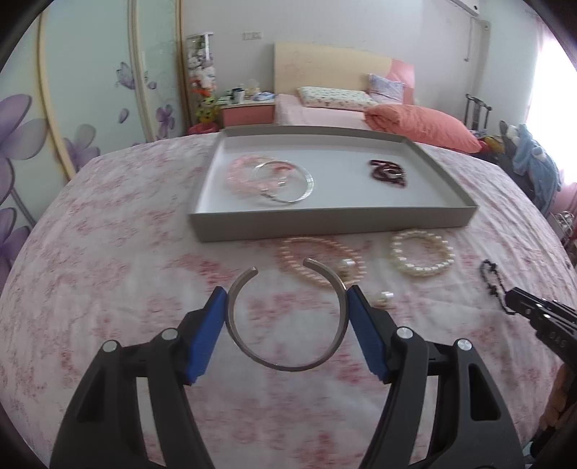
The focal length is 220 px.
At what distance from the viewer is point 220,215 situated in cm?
17.1

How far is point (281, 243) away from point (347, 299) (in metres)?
0.095

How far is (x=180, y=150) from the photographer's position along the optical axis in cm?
33.4

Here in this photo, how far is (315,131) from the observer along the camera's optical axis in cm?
32.7

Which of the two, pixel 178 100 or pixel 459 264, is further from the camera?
pixel 178 100

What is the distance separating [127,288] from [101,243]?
0.087 m

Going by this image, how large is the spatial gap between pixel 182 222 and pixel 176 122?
193.7 centimetres

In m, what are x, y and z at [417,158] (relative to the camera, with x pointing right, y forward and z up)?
(0.220, 0.312, 0.130)

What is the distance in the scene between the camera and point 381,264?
182mm

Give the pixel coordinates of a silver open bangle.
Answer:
(287, 318)

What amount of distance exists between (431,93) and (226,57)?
2.306 meters

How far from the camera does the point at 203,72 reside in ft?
4.747

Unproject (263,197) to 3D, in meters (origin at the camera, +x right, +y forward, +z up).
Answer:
(-0.026, 0.238, 0.041)

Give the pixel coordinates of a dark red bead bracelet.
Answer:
(388, 173)

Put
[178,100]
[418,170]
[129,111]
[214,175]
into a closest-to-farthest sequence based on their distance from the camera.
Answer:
[214,175]
[418,170]
[129,111]
[178,100]

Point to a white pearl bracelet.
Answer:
[422, 251]

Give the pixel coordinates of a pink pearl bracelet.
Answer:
(317, 260)

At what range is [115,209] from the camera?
0.742 feet

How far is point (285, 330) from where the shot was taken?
0.142 meters

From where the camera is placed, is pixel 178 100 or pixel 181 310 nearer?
pixel 181 310

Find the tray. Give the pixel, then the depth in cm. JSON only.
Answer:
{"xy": [325, 222], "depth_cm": 18.8}

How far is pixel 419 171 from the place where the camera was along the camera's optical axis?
304 mm

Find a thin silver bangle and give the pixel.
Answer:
[289,182]
